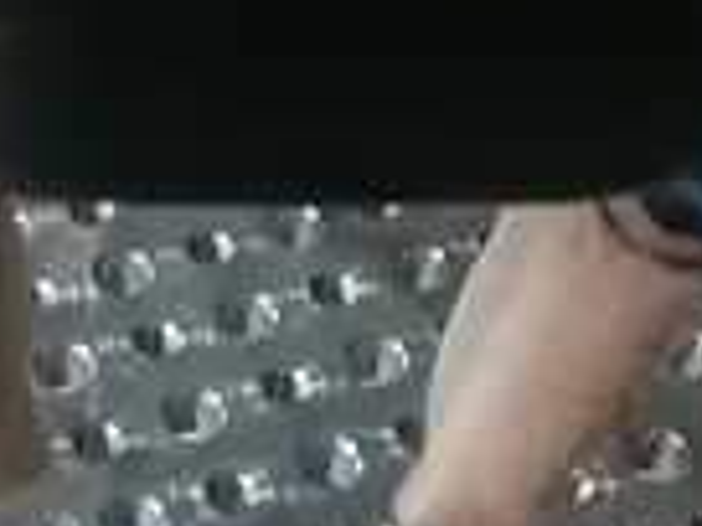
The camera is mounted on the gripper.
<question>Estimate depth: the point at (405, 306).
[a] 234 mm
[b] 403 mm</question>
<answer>a</answer>
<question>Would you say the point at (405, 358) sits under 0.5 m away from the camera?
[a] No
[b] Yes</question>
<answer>b</answer>
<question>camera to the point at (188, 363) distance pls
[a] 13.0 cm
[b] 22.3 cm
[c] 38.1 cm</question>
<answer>b</answer>
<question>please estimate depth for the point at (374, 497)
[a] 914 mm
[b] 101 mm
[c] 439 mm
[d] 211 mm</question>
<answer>d</answer>
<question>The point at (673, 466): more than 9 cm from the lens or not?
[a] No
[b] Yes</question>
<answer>b</answer>
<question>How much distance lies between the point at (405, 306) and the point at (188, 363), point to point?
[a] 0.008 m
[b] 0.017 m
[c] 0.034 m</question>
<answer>c</answer>
